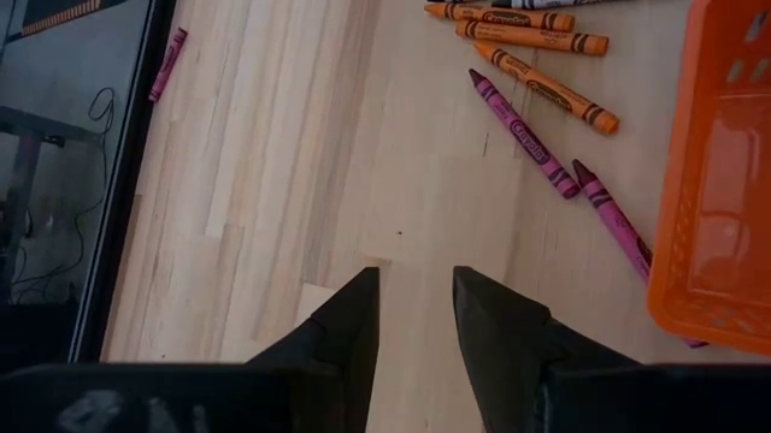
Operator: Going by the picture, should the maroon crayon @ (172,53) be shifted left or right to make it less off-centre?
Robot: Right
Operator: If depth is the z coordinate along the optical axis, pointing away from the lens, is the depth of the maroon crayon @ (172,53) higher than that of the pink-purple crayon @ (614,218)?
Robot: Yes
Operator: Which of the maroon crayon @ (172,53) or the purple crayon @ (552,168) sits with a smaller gap to the image's upper border?
Robot: The maroon crayon
Operator: Gust hitting the orange tray @ (711,277) on its centre-facing side: would it move left or right in the photo?
Robot: Right
Operator: With x growing to the right, is centre_x minus the orange tray @ (711,277)'s x less than zero?
Robot: Yes
Operator: If a lamp at the camera lit two equally pale objects, which would get less light, the pink-purple crayon @ (614,218) or the maroon crayon @ (172,53)?
Robot: The maroon crayon
